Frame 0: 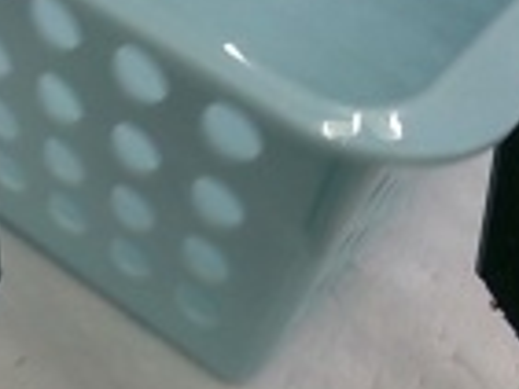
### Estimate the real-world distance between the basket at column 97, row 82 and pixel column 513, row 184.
About 5.6 centimeters.

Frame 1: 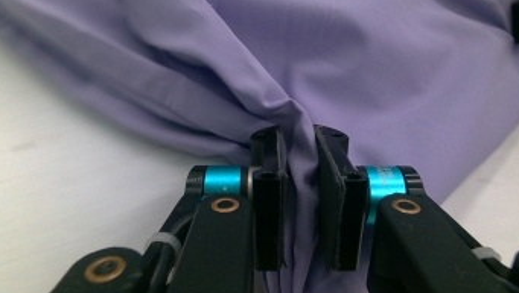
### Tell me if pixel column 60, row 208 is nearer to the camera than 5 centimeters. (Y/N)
N

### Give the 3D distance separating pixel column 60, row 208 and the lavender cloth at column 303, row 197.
7.3 centimeters

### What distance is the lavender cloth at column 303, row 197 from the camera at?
9.0 centimeters from the camera.

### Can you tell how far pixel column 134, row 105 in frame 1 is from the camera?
That's 10.4 centimeters.

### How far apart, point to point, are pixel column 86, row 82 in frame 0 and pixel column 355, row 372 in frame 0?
It's about 8.4 centimeters.

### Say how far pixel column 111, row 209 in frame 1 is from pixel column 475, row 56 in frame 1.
Somewhere around 15.8 centimeters.

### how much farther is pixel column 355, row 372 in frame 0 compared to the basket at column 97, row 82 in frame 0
Around 5.4 centimeters deeper.

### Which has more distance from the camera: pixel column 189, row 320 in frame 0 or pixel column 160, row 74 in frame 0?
Pixel column 189, row 320 in frame 0 is further.

